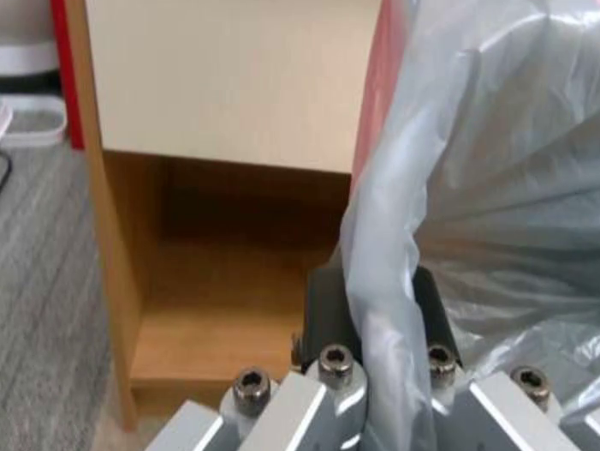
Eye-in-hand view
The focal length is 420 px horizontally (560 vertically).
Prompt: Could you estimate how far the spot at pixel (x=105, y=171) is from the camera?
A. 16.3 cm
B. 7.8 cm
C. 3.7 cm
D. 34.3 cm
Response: D

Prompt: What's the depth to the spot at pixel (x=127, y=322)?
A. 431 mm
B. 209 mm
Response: A

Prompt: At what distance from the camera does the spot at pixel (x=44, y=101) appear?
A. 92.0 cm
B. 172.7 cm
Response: A

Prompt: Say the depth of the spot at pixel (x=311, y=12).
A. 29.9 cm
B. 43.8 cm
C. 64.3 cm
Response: A

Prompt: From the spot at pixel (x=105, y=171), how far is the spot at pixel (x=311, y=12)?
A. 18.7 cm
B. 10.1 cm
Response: A

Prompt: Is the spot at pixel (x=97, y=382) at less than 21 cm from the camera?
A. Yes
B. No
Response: B

